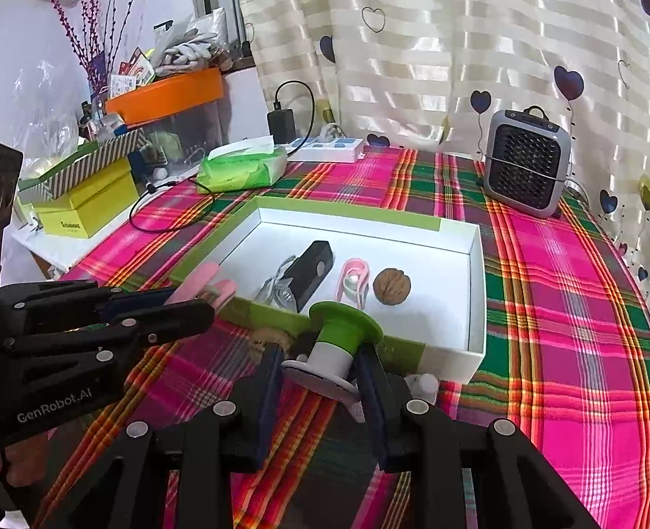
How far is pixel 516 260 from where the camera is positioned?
26.2 cm

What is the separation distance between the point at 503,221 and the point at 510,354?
0.670 feet

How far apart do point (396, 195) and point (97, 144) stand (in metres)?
0.543

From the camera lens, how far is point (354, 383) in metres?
0.105

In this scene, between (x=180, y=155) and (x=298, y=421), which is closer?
(x=298, y=421)

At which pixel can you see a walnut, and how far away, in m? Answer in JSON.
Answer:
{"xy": [393, 286], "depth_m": 0.218}

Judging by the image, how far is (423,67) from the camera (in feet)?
1.390

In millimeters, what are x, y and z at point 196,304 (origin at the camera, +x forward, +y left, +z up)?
(137, 64, -20)

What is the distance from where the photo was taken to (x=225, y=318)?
0.226 meters

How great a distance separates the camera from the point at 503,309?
21.4 cm

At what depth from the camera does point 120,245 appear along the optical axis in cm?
35.0

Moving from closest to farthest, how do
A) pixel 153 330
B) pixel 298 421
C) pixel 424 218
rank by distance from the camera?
pixel 153 330
pixel 298 421
pixel 424 218

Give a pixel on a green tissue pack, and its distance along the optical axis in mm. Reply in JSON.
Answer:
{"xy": [245, 168], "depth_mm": 425}

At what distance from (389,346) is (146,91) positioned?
606mm

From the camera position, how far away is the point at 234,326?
0.734ft

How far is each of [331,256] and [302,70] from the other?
443 mm

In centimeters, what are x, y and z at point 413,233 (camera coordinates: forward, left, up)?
(28.0, -8.7, 3.1)

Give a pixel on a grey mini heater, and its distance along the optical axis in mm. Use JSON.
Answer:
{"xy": [529, 163], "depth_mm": 297}

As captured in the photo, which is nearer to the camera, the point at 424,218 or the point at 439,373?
the point at 439,373

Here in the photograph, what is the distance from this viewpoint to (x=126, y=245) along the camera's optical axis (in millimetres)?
348
